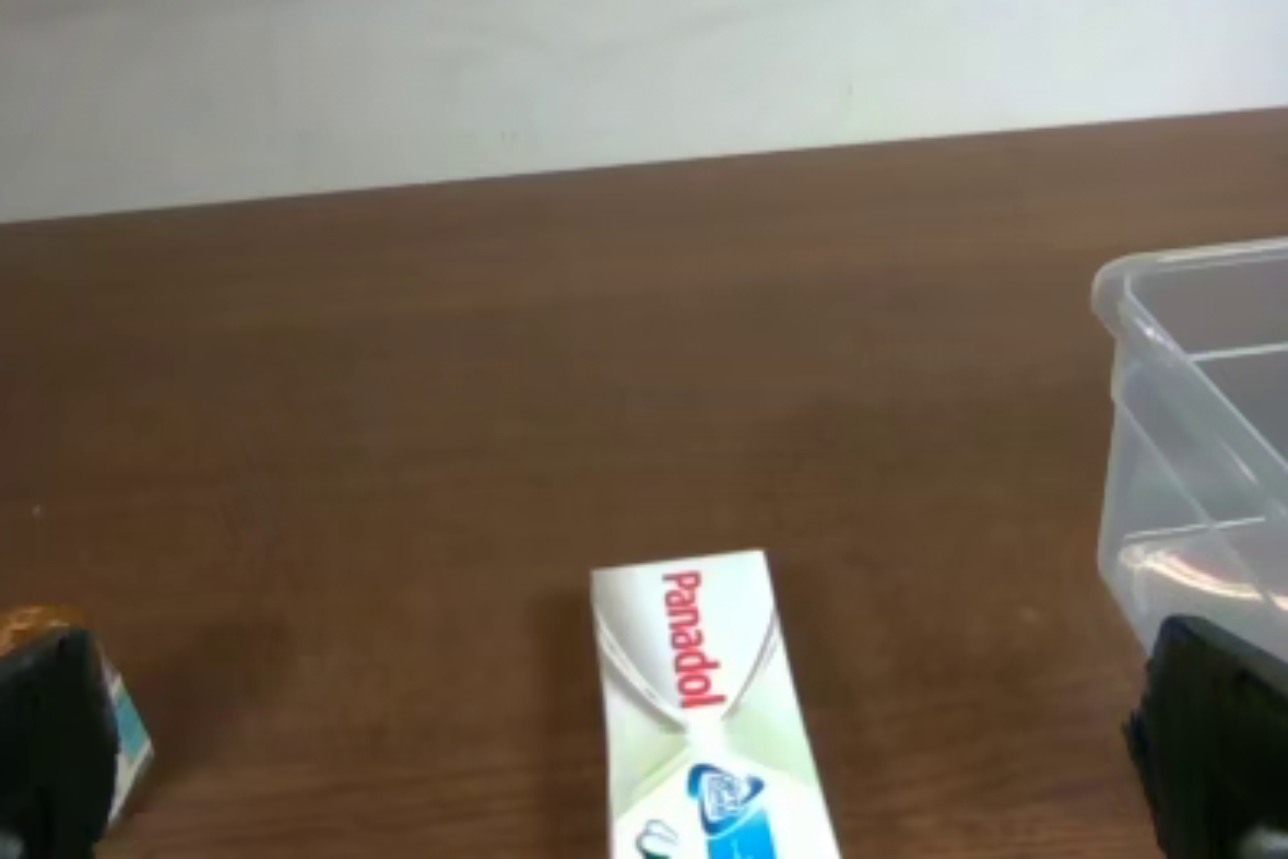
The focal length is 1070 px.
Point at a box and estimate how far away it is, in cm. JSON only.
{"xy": [716, 788], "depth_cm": 23.9}
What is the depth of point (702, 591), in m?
0.290
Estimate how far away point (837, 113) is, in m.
0.611
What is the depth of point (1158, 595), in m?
0.293
